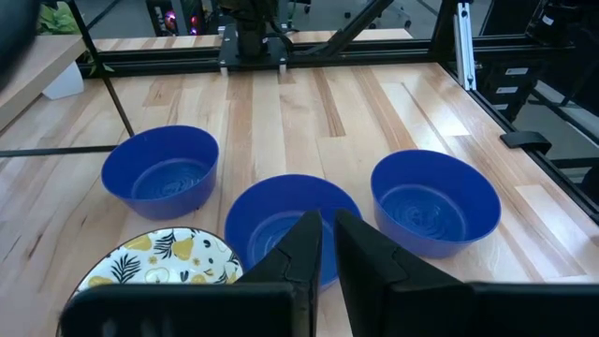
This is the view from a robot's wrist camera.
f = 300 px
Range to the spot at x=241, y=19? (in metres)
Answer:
Around 0.539 metres.
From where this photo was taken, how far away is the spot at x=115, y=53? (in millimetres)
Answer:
I'd estimate 607 millimetres.
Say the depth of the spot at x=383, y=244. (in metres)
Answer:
That's 0.076 metres.
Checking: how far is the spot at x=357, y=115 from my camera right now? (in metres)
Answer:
Looks like 0.484 metres.
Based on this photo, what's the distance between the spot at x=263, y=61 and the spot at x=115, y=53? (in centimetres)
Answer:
It comes to 30.7 centimetres.
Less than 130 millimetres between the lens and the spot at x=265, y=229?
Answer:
no
